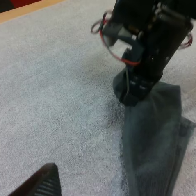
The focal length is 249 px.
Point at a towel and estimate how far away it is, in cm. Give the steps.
Location: (153, 139)
Endpoints: (122, 138), (188, 139)
Span in the image = √((188 − 122)² + (139 − 138)²) = 66 px
True span ≈ 12.2 cm
Depth = focal length × true span / span in the image = 249 × 12.2 / 66 = 46.0 cm
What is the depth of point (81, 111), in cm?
45.5
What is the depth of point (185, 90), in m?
0.507
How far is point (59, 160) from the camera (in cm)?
40.7
